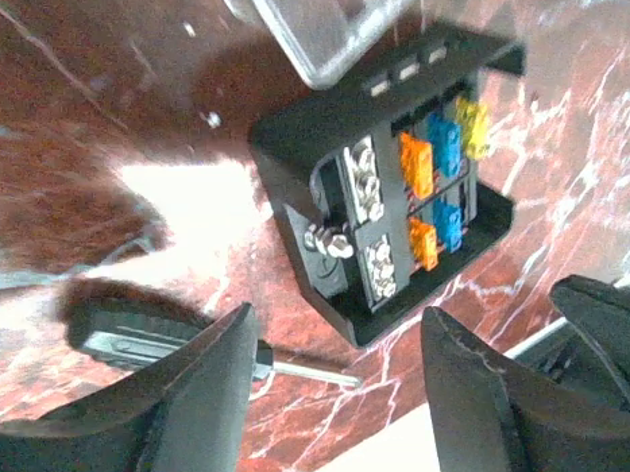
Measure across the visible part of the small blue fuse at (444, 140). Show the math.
Actual size ≈ 1.8 cm
Edge pixels: (444, 119), (444, 175)
Size in the image = 175 − 119 = 56 px
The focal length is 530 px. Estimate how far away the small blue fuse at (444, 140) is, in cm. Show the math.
Distance from the camera = focal length × actual size / size in the image = 530 × 1.8 / 56 = 17.0 cm
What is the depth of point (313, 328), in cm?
22.1
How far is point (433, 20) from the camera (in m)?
0.18
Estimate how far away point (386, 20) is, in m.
0.14
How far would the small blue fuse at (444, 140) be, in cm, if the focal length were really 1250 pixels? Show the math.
Distance from the camera = focal length × actual size / size in the image = 1250 × 1.8 / 56 = 40.2 cm
